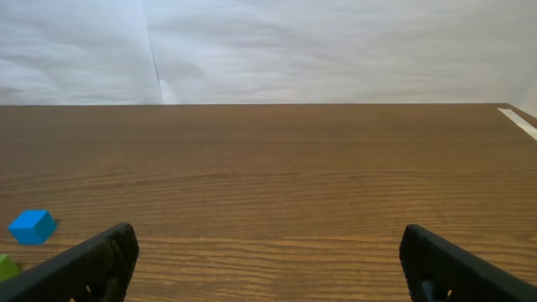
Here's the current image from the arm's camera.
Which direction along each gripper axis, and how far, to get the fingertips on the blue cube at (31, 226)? The TCP reaches the blue cube at (31, 226) after a tool-frame translation of 257 millimeters to the left, 135 millimeters down and 143 millimeters forward.
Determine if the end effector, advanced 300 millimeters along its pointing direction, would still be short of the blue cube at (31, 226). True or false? false
